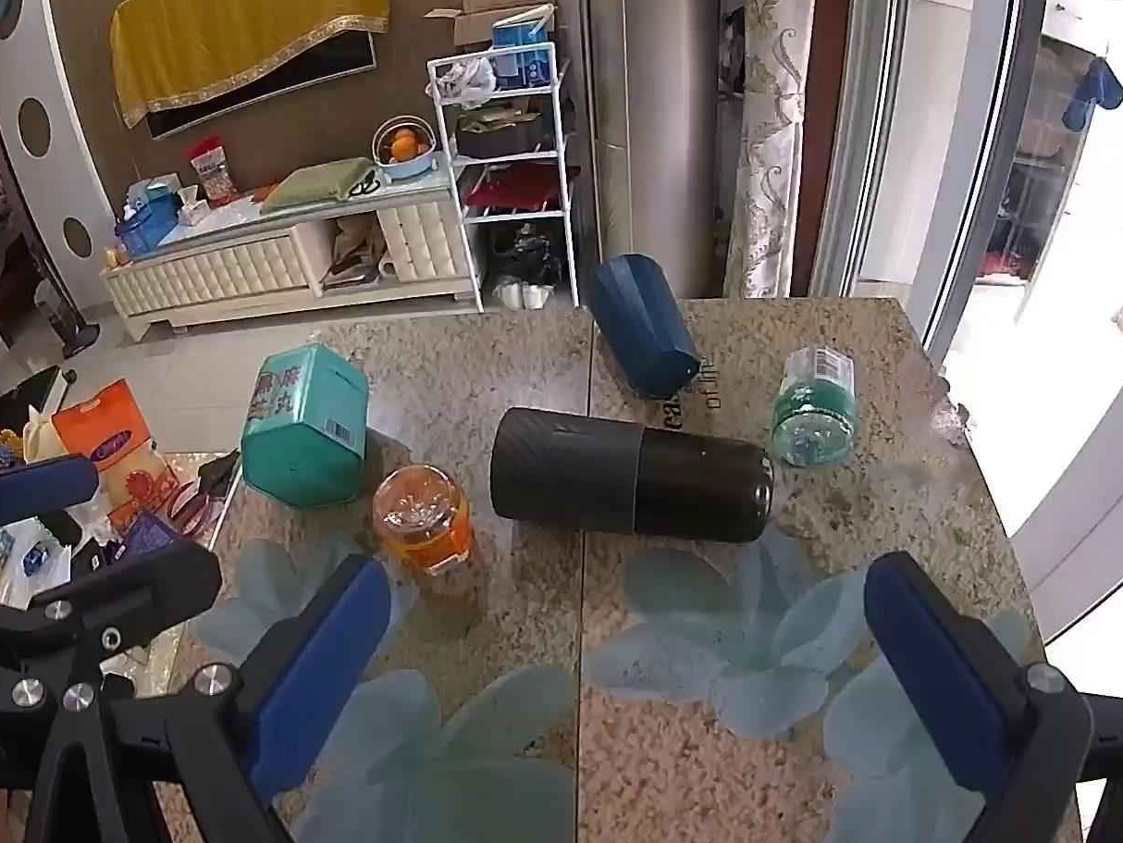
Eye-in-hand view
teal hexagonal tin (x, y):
(306, 427)
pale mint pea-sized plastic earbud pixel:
not visible
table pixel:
(718, 783)
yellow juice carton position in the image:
not in the image
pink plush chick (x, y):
not in this picture
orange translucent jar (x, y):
(424, 519)
